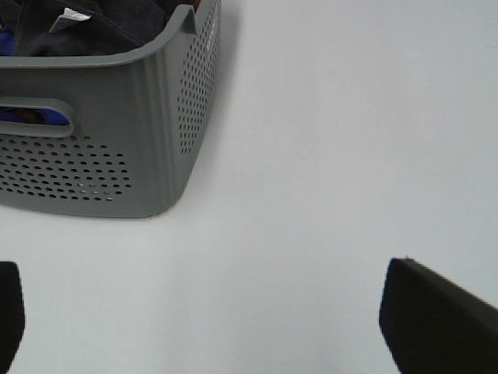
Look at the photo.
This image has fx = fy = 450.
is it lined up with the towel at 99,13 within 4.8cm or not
Nope
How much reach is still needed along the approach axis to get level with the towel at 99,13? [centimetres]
I'd say 40.9cm.
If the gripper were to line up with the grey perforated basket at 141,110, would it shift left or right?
For the grey perforated basket at 141,110, it's left.
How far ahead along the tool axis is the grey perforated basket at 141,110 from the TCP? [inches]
About 8.7in along the axis.
